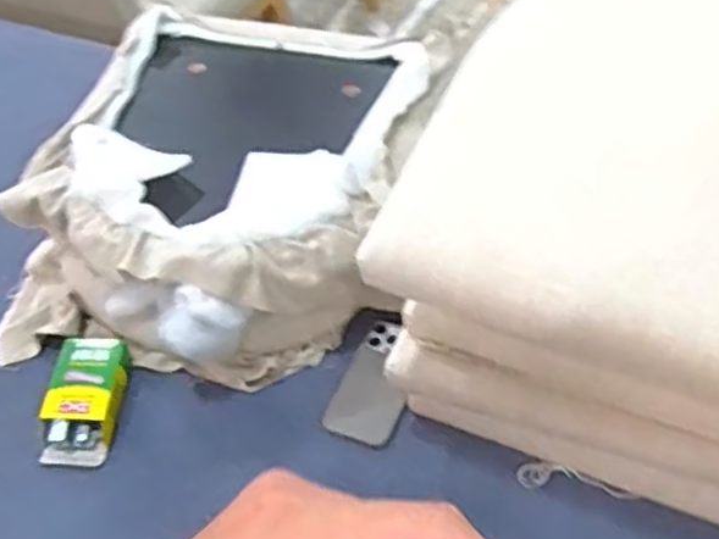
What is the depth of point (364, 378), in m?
0.95
